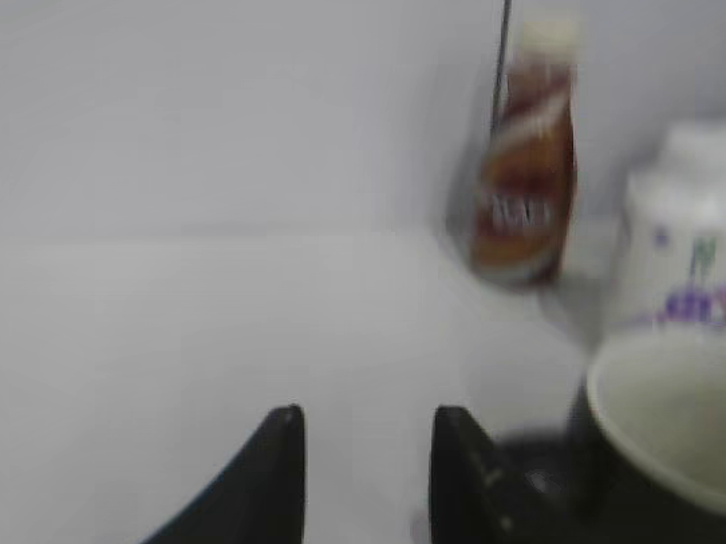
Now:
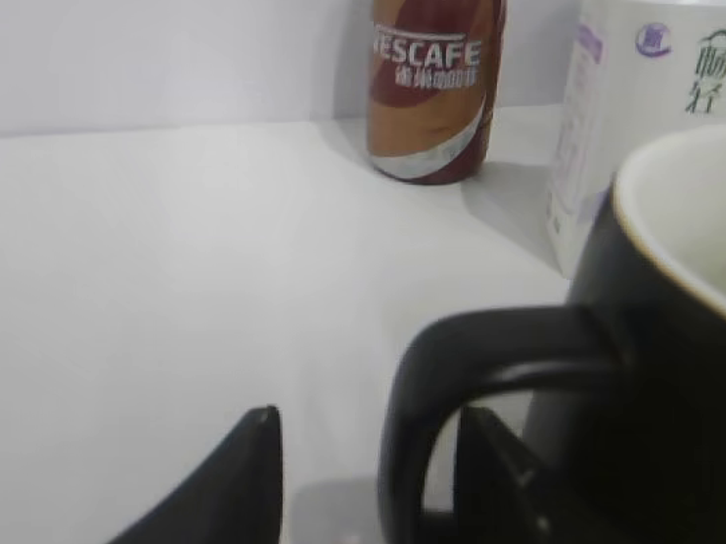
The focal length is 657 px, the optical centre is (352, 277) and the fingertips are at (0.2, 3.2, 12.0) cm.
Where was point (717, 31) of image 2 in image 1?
[704, 237]
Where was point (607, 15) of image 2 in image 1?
[635, 214]
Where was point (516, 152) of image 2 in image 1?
[586, 263]
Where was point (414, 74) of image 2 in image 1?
[505, 216]
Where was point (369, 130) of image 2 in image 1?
[471, 245]
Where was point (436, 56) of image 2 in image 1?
[521, 207]
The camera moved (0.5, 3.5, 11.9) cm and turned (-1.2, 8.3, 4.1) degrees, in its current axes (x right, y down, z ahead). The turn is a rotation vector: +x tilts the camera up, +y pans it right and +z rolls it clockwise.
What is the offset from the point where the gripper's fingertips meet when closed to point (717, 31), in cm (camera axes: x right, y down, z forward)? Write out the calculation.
In image 1: (704, 237)
Lens distortion: small
With the camera's turn undone = (704, 237) rotated by (1.2, -8.3, -4.1) degrees = (586, 206)
Disparity in y = 206 − 31 = 175 px
Pixels from centre = 206 − 277 = -71 px
Depth = (focal length × move down − pixels from centre × move ahead) ÷ disparity = (657 × 3.5 − (-71) × 11.9) ÷ 175 = (2299.5 − (-844.9)) ÷ 175 = 3144.4 ÷ 175 = 18.0 cm
Right of the camera ≈ 9.9 cm
Down from the camera ≈ -6.6 cm
Offset = (right, down, depth) − fingertips = (9.9, -6.6, 18.0) − (0.2, 3.2, 12.0) = (9.7, -9.8, 6.0) cm
Between the fingers? no
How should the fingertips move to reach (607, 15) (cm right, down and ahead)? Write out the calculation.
In image 1: (635, 214)
Lens distortion: small
With the camera's turn undone = (635, 214) rotated by (1.2, -8.3, -4.1) degrees = (523, 188)
Disparity in y = 188 − 15 = 173 px
Pixels from centre = 188 − 277 = -89 px
Depth = (focal length × move down − pixels from centre × move ahead) ÷ disparity = (657 × 3.5 − (-89) × 11.9) ÷ 173 = (2299.5 − (-1059.1)) ÷ 173 = 3358.6 ÷ 173 = 19.4 cm
Right of the camera = (x − centre x) × depth ÷ focal length = (607 − 352) × 19.4 ÷ 657 = 7.5 cm
Down from the camera = (y − centre y) × depth ÷ focal length = (15 − 277) × 19.4 ÷ 657 = -7.7 cm
Offset = (right, down, depth) − fingertips = (7.5, -7.7, 19.4) − (0.2, 3.2, 12.0) = (7.3, -10.9, 7.4) cm
Between the fingers? no
